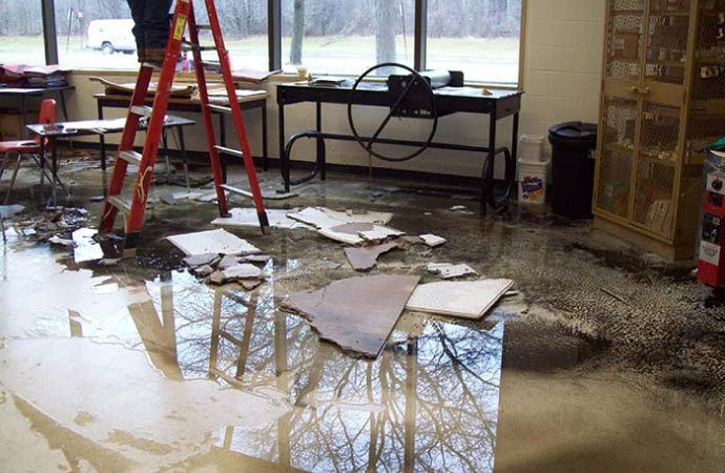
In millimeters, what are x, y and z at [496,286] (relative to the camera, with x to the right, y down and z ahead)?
(715, 267, 4234)

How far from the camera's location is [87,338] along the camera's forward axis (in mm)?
3602

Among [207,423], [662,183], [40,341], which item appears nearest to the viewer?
[207,423]

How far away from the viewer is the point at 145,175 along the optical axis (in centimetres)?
474

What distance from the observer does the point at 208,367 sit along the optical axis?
3.35 meters

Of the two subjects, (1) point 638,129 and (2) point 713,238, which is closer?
(2) point 713,238

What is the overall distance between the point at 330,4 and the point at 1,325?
4499 millimetres

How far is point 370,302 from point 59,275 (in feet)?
5.88

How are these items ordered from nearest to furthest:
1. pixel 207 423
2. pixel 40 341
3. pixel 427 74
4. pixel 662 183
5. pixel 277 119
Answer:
pixel 207 423 < pixel 40 341 < pixel 662 183 < pixel 427 74 < pixel 277 119

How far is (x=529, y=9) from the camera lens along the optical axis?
623 cm

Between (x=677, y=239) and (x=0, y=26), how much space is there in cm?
747

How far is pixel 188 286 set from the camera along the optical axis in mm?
4309

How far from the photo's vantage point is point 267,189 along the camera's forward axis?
664 centimetres

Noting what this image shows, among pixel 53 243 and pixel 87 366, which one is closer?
pixel 87 366

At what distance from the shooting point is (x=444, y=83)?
6.21 m

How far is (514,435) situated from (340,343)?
100 centimetres

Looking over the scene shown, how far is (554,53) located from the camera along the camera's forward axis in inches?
245

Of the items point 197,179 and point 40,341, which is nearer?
point 40,341

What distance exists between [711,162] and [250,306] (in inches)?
100

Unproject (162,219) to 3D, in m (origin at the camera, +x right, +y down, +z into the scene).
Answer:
(-1.43, -0.12, 5.67)

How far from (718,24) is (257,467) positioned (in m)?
3.62

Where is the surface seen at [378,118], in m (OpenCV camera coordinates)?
(0.14, -1.04, 6.97)

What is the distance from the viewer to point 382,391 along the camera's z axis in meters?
3.13
